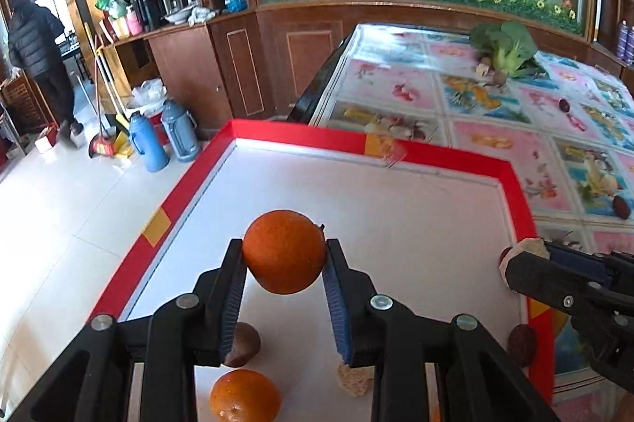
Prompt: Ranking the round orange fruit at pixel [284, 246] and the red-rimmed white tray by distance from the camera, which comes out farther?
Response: The red-rimmed white tray

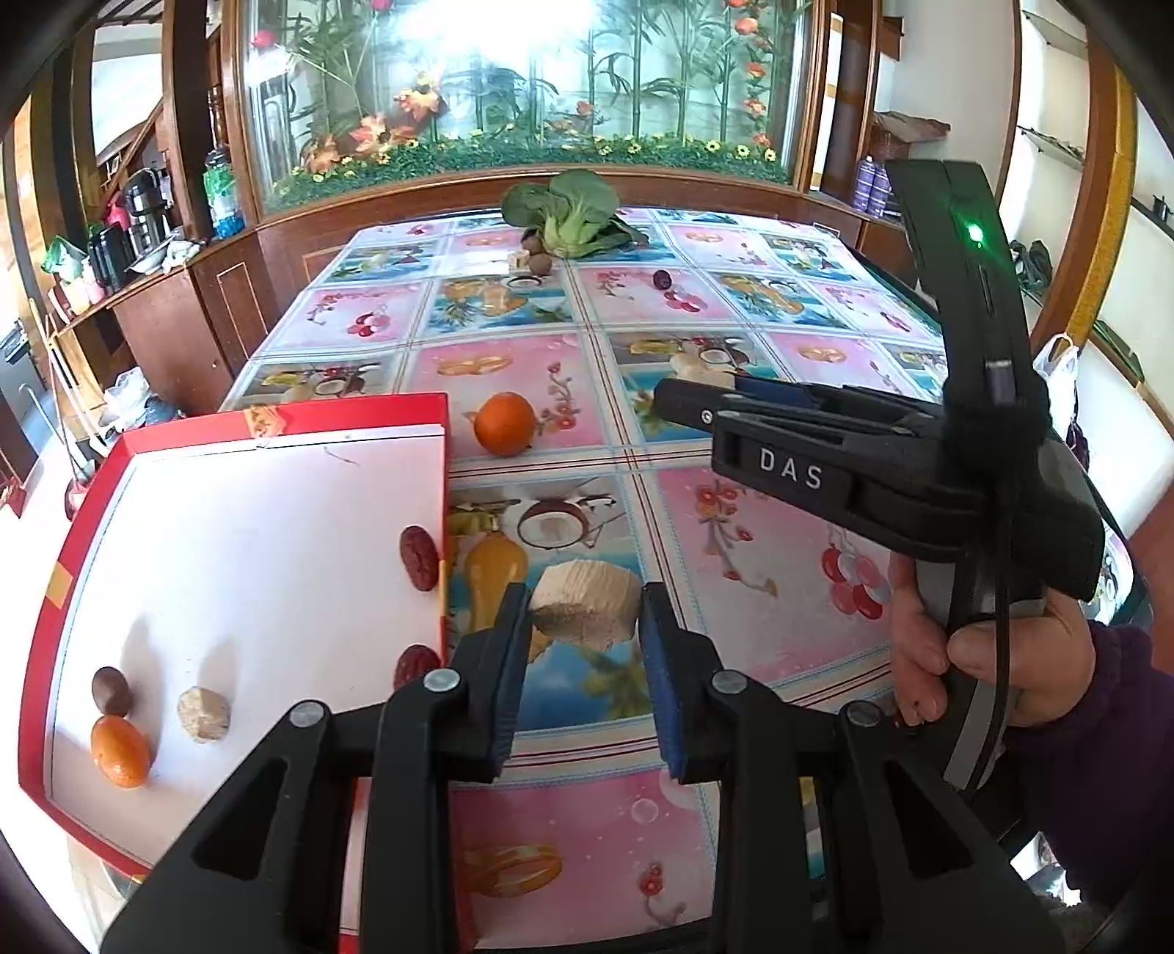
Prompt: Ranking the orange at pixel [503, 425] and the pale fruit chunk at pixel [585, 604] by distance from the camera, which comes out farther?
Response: The orange

